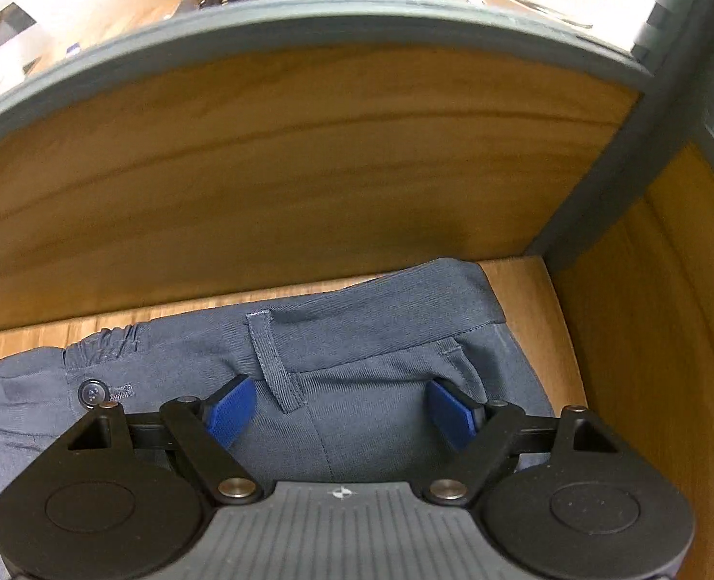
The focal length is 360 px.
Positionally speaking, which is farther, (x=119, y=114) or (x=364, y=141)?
(x=364, y=141)

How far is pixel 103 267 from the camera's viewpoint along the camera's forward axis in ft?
0.408

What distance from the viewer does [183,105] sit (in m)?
0.074

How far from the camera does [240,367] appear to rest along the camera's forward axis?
0.425 ft

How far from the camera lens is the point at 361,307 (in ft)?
0.457

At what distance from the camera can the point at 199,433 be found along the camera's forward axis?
0.072 metres

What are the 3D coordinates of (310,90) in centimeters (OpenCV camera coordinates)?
(-1.1, -5.1, 8.0)

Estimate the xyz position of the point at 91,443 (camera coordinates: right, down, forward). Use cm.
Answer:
(-6.6, 3.8, 6.4)

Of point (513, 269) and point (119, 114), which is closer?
point (119, 114)

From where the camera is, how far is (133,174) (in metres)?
0.089

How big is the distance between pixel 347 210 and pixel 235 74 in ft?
0.225

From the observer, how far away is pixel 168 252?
0.421ft

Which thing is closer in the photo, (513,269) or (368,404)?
(368,404)

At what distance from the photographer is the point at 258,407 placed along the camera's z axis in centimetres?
12.8

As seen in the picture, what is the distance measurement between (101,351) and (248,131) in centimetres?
12.1

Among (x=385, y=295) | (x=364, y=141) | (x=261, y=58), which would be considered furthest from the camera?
(x=385, y=295)

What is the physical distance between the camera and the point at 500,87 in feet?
0.285

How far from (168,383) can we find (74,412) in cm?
5.5

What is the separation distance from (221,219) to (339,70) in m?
0.068

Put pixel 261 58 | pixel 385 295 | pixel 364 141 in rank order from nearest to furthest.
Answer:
pixel 261 58, pixel 364 141, pixel 385 295

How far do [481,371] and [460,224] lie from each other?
0.210ft

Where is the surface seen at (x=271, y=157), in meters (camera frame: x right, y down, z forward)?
(-0.025, -0.040, 0.099)

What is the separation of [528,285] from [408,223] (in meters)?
0.080
